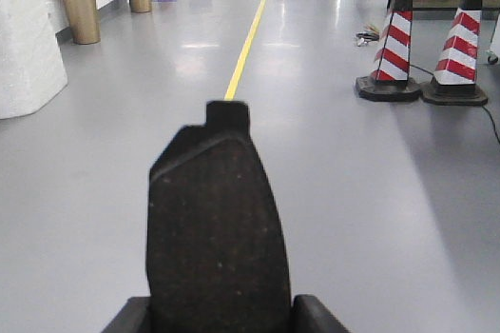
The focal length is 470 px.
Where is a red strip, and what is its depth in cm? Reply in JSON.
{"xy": [449, 66], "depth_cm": 282.9}
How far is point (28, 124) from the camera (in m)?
2.826
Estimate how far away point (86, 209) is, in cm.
201.3
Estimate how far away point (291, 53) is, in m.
3.838
